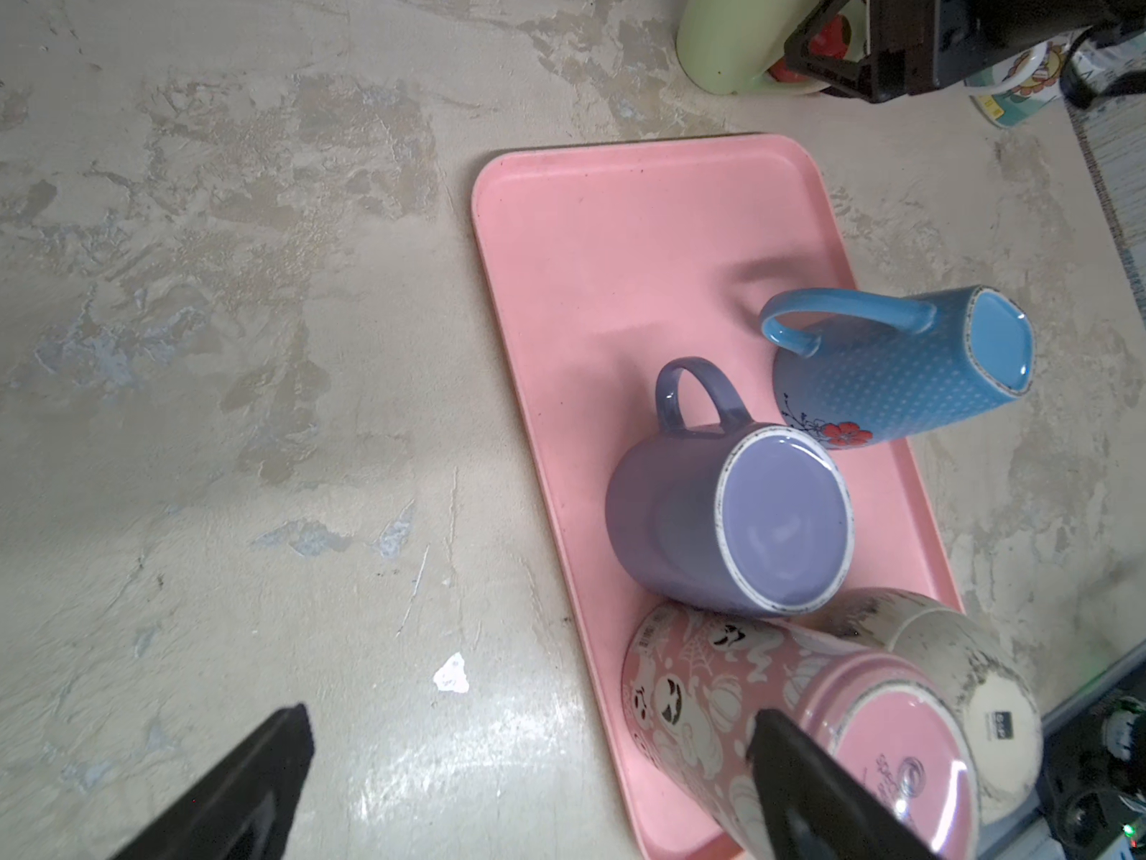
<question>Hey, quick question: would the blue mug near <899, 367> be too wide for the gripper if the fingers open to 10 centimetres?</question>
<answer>no</answer>
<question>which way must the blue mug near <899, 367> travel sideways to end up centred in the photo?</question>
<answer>left</answer>
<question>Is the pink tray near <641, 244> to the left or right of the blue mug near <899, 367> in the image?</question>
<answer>left</answer>
